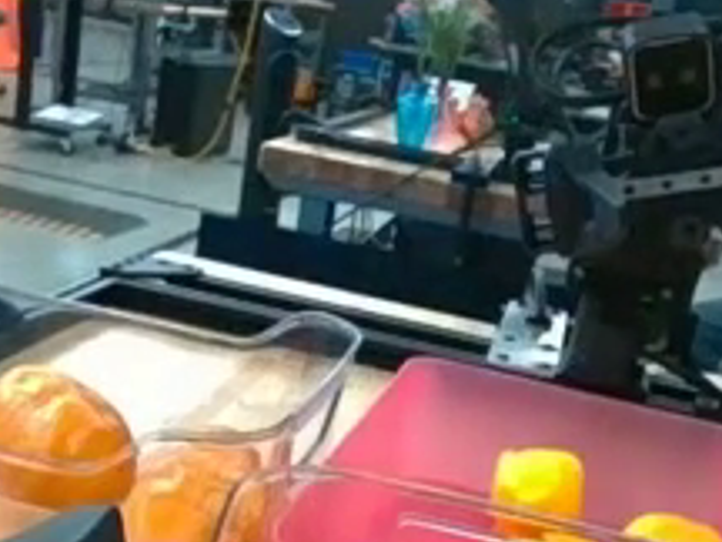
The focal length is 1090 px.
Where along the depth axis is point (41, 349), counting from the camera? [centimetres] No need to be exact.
70
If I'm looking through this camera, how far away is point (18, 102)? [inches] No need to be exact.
222
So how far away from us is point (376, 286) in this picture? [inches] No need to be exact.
71
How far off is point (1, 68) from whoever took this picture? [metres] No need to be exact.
5.77
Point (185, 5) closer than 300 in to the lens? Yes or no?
Yes.
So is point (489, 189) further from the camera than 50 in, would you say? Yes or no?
Yes.
